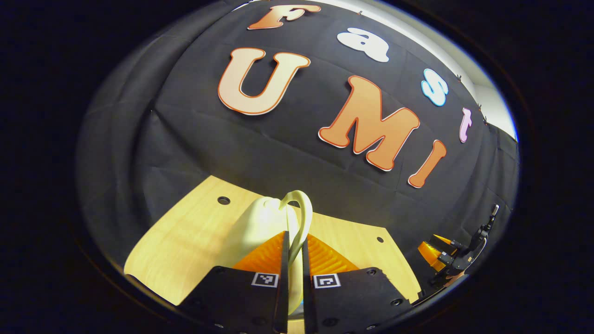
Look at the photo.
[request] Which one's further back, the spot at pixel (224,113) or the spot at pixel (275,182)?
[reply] spot at pixel (275,182)
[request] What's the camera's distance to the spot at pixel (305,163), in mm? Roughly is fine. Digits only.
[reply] 591
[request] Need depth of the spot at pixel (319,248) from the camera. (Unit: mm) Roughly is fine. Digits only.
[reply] 107
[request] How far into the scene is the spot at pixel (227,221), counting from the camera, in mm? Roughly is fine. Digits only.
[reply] 498
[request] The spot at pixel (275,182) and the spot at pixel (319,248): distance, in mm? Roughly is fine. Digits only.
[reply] 551
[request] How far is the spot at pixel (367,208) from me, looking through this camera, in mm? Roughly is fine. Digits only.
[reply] 696
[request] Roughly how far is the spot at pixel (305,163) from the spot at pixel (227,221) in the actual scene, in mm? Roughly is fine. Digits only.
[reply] 408
